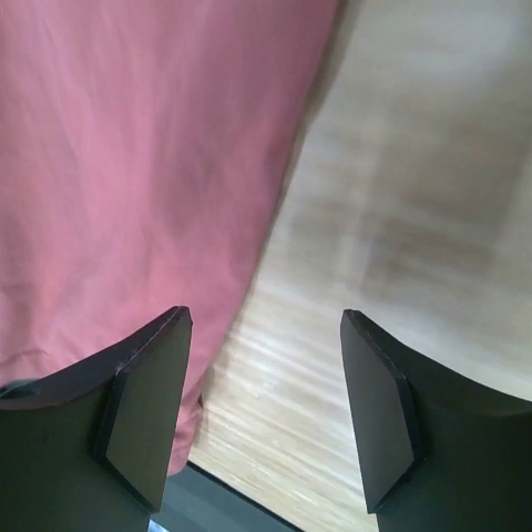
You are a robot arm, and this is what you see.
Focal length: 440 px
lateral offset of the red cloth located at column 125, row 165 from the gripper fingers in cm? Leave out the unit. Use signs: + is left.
6.0
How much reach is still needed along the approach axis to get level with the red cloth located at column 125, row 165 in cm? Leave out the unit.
6.9
